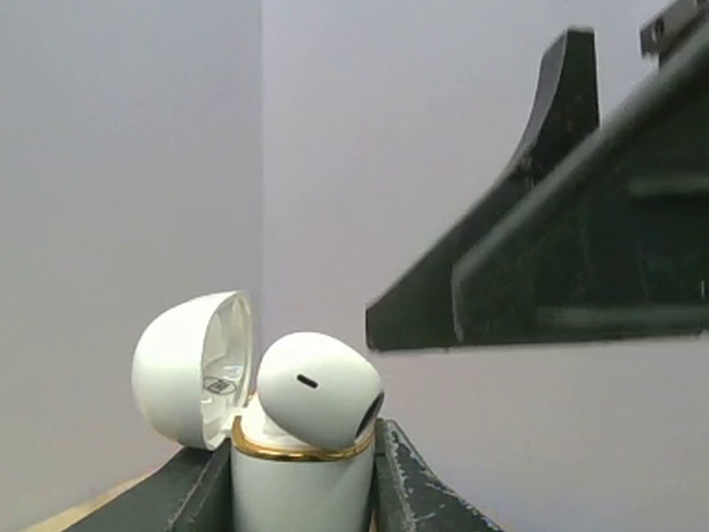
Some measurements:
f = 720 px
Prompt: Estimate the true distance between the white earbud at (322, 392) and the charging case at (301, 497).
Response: approx. 1.7 cm

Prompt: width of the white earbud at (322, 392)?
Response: approx. 1.8 cm

